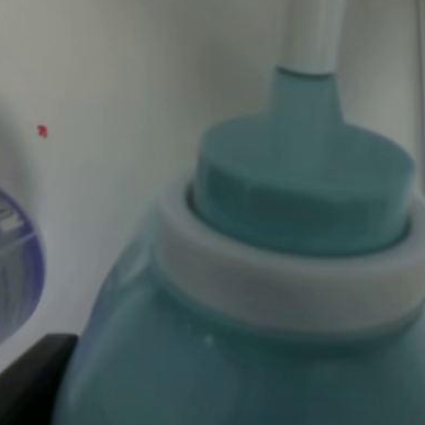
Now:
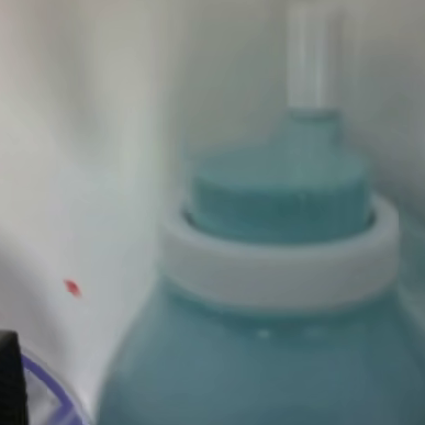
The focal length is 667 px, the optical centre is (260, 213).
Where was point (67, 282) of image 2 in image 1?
[38, 127]
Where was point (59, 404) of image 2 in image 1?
[23, 223]
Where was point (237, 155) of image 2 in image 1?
[178, 23]
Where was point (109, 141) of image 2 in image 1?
[82, 10]
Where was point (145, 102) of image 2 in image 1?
out of view
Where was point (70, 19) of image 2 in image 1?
out of view
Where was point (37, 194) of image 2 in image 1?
[21, 52]
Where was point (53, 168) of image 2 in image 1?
[35, 31]
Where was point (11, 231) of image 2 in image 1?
out of view
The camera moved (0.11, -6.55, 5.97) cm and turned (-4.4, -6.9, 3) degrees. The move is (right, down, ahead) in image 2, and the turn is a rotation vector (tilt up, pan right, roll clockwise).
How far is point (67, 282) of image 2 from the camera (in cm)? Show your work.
In image 1: (38, 127)
Lens distortion: small
Without the rotation = (38, 127) rotated by (4.4, 6.9, -3) degrees = (117, 87)
Shift in y = 87 - 282 = -195 px
Pixels from centre = 87 - 213 = -126 px
Depth = (focal length · move down - pixels from centre · move ahead) / shift = (667 · (-6.55) - (-126) · 5.97) / (-195) = (-4368.85 - (-752.22)) / (-195) = -3616.63 / (-195) = 18.5 cm
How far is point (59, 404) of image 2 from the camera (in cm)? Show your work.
In image 1: (23, 223)
Lens distortion: small
Without the rotation = (23, 223) rotated by (4.4, 6.9, -3) degrees = (109, 182)
Shift in y = 182 - 404 = -222 px
Pixels from centre = 182 - 213 = -31 px
Depth = (focal length · move down - pixels from centre · move ahead) / shift = (667 · (-6.55) - (-31) · 5.97) / (-222) = (-4368.85 - (-185.07)) / (-222) = -4183.78 / (-222) = 18.8 cm
